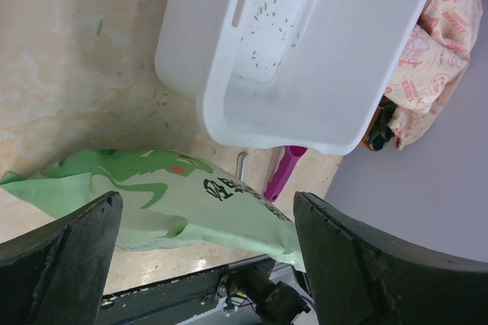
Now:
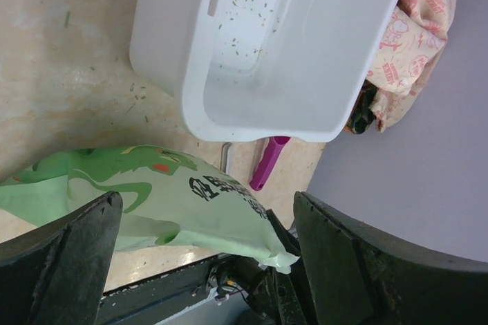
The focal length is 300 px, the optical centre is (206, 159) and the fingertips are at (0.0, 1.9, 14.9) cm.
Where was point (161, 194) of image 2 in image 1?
[176, 194]
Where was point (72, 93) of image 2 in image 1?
[98, 96]
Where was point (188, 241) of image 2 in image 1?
[196, 234]
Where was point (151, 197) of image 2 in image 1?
[166, 196]
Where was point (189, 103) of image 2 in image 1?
[209, 107]
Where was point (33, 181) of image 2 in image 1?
[59, 176]
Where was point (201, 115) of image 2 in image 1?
[220, 120]
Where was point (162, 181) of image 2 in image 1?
[178, 182]
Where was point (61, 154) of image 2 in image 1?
[86, 152]
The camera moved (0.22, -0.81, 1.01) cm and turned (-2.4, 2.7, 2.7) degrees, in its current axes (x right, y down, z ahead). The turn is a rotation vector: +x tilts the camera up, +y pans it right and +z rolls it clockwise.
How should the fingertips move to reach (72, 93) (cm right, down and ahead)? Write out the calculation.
Match in image 1: (98, 96)
Lens distortion: small
With the camera's turn undone = (98, 96) rotated by (2.4, -2.7, -2.7) degrees = (77, 87)
Parallax in y = 87 - 93 = -6 px, too small to triangulate
Estimated depth: about 30.2 cm
Right of the camera: about -13.7 cm
Down from the camera: about -6.8 cm
From the fingertips = (right, down, depth) - fingertips = (-13.7, -6.8, 30.2) - (0.0, 1.9, 14.9) = (-13.7, -8.7, 15.3) cm
Between the fingers? no
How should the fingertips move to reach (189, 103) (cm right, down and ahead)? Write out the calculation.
Match in image 1: (209, 107)
Lens distortion: small
With the camera's turn undone = (209, 107) rotated by (2.4, -2.7, -2.7) degrees = (192, 94)
Parallax in y = 94 - 103 = -9 px, too small to triangulate
Estimated depth: about 21.5 cm
Right of the camera = (x - centre x) * depth / focal length = (189 - 206) * 21.5 / 300 = -1.2 cm
Down from the camera = (y - centre y) * depth / focal length = (103 - 159) * 21.5 / 300 = -4.0 cm
From the fingertips = (right, down, depth) - fingertips = (-1.2, -4.0, 21.5) - (0.0, 1.9, 14.9) = (-1.2, -5.9, 6.6) cm
Between the fingers? no
